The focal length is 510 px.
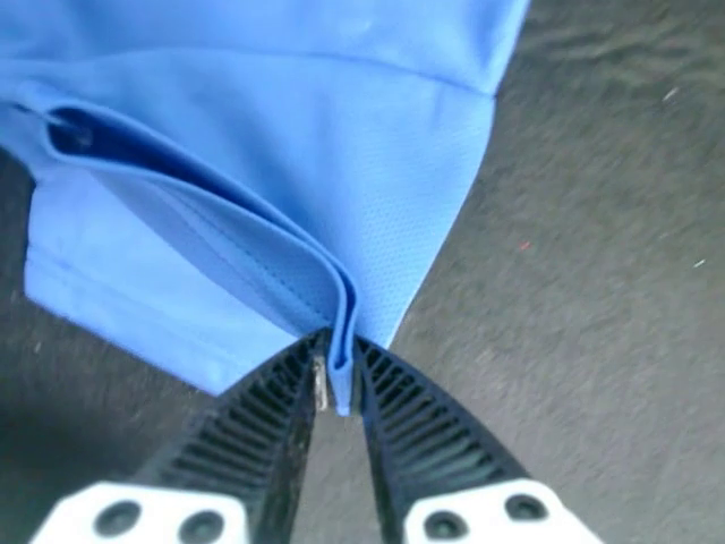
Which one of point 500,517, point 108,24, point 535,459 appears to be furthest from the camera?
point 535,459

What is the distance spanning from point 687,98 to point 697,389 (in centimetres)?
12.7

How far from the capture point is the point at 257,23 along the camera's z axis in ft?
0.56

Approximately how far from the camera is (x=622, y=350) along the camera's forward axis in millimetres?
223

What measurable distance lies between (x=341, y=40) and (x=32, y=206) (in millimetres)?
122

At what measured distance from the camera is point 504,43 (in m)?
0.18

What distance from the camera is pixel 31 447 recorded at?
0.680ft

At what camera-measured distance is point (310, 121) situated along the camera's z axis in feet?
0.57

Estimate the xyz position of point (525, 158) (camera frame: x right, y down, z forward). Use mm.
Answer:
(65, -42, 199)

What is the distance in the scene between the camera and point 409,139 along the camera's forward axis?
0.18 m

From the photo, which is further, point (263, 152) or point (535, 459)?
point (535, 459)

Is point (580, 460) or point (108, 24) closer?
point (108, 24)

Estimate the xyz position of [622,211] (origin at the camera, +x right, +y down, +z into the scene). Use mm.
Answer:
(107, -22, 208)

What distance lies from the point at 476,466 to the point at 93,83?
0.537 ft

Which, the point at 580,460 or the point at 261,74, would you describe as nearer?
the point at 261,74

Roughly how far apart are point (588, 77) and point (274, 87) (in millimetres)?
117

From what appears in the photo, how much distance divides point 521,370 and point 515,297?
33 millimetres

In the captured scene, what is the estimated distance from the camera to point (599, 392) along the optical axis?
22.7cm

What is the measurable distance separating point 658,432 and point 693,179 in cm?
11.3

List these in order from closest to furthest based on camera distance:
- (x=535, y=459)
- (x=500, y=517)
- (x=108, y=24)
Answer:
(x=500, y=517) < (x=108, y=24) < (x=535, y=459)

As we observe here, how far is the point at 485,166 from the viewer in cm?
19.8

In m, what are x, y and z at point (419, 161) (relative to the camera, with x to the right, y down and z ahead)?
(0.021, -0.036, 0.175)

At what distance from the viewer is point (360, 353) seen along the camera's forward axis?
124 mm
